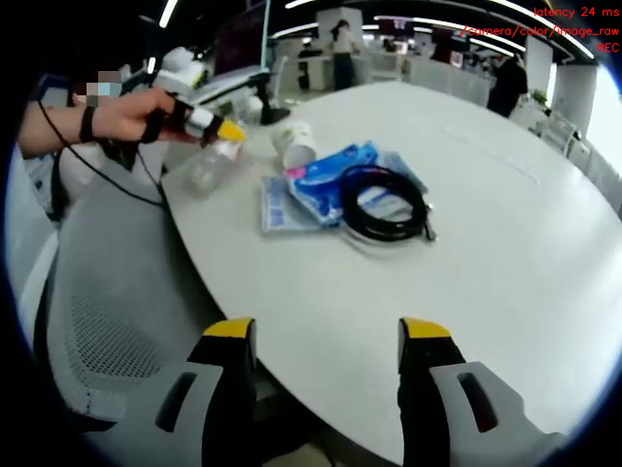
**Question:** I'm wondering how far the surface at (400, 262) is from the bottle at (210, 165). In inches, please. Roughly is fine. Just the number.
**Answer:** 12

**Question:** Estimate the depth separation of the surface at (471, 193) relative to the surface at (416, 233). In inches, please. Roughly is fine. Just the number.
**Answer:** 2

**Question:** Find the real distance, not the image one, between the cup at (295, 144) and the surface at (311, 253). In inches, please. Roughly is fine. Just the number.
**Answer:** 6

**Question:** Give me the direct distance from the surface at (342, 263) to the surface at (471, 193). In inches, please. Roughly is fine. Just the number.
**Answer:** 9

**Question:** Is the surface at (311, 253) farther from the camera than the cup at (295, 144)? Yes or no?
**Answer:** no

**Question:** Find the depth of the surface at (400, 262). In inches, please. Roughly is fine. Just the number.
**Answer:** 8

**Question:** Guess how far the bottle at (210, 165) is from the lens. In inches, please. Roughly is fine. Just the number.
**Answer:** 11

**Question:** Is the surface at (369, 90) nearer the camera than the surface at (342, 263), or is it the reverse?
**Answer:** surface at (342, 263)

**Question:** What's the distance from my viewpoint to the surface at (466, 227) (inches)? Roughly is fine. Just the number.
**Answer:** 9

